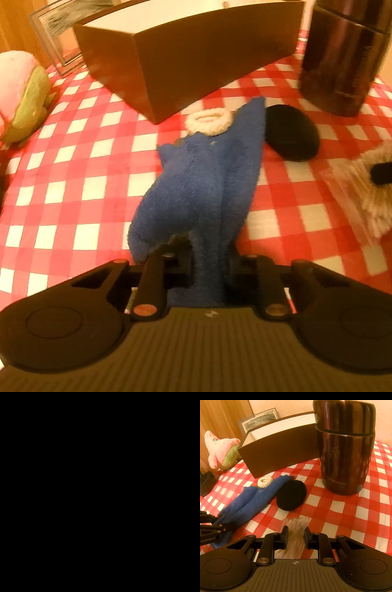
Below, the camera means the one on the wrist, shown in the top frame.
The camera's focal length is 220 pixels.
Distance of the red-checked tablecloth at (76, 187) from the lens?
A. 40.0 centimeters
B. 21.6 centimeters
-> B.
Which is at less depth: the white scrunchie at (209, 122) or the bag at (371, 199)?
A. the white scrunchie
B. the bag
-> B.
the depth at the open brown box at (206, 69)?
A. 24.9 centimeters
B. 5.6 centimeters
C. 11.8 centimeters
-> A.
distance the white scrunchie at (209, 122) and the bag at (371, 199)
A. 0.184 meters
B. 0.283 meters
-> A.
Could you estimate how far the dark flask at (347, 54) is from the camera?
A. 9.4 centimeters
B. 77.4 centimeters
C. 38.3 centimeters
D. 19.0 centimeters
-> D.
